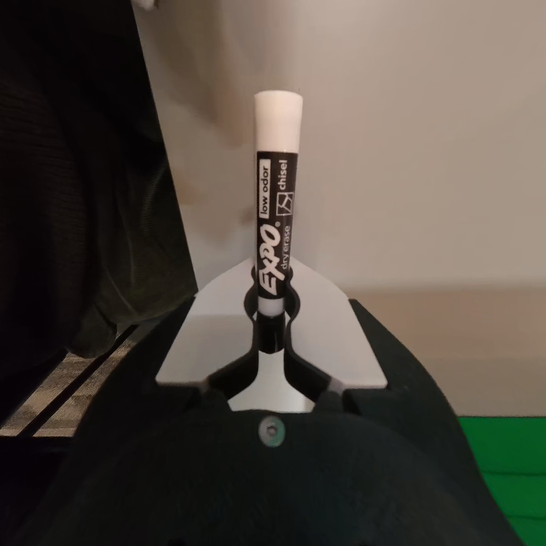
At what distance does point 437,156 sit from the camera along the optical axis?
0.144 meters

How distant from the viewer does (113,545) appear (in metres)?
0.036

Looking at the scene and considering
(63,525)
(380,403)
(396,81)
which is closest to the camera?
(63,525)

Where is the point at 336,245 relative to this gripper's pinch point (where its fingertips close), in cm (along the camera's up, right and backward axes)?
(1.3, 4.7, -2.1)

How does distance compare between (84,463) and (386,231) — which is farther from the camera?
(386,231)

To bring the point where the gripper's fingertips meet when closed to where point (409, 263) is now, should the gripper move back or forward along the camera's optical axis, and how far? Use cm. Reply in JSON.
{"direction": "forward", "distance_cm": 2.4}

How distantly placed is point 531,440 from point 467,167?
0.242 meters

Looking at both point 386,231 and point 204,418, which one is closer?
point 204,418

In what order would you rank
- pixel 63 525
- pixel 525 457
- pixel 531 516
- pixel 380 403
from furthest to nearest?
pixel 525 457 → pixel 531 516 → pixel 380 403 → pixel 63 525

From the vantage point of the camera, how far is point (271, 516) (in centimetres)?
3.9

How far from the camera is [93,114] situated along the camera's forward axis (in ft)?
0.629

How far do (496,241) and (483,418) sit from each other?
18.0 centimetres

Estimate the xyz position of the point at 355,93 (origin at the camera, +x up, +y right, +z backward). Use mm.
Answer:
(104, 48, -133)

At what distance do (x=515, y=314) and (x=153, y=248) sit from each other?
0.326m

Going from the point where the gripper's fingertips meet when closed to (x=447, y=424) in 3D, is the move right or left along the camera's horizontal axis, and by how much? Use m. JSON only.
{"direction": "right", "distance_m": 0.043}

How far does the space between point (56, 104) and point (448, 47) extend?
26.2cm

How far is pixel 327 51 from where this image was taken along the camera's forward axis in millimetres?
126

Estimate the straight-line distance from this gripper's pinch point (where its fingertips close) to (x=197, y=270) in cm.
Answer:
6.7

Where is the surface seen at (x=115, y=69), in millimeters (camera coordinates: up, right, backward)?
(173, -134, -194)

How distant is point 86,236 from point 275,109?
0.207 m

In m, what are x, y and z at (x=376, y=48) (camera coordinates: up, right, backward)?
(0.123, 0.057, -0.125)

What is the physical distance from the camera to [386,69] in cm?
12.8

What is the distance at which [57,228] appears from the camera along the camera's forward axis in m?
0.184

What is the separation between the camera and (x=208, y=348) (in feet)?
0.241

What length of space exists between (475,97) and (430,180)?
4.7cm

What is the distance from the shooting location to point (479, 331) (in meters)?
0.190

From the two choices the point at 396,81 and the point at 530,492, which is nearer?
the point at 396,81
